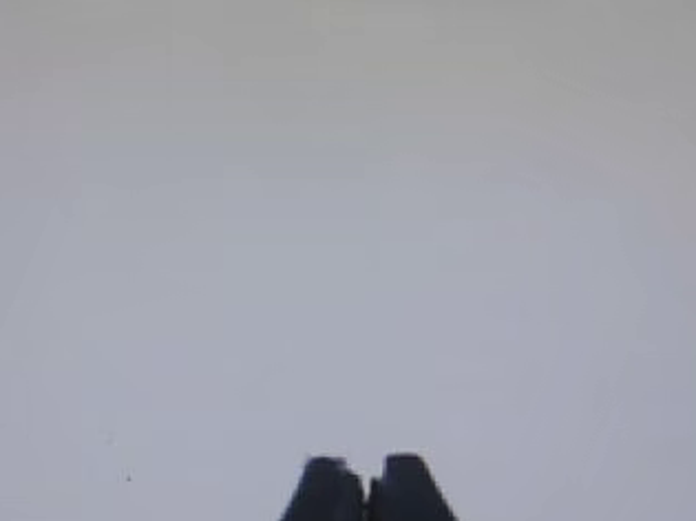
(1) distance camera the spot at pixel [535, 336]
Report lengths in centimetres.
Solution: 40.9 cm.
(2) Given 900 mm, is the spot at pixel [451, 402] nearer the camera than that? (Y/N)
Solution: Y.
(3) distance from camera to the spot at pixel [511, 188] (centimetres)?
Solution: 45.8 cm.
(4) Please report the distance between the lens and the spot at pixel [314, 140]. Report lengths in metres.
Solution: 0.470 m.
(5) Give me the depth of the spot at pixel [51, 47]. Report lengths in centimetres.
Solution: 49.9 cm.
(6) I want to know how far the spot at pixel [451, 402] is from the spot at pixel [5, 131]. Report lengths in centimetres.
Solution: 22.4 cm.
